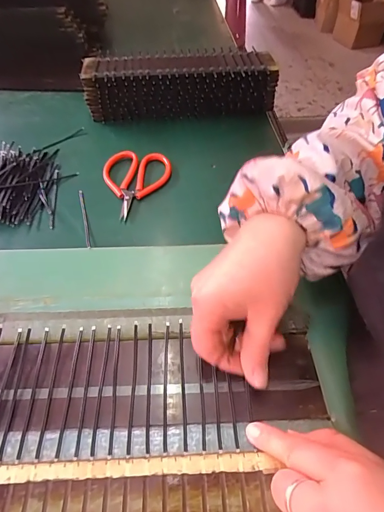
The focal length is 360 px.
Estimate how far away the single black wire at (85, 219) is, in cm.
39.1
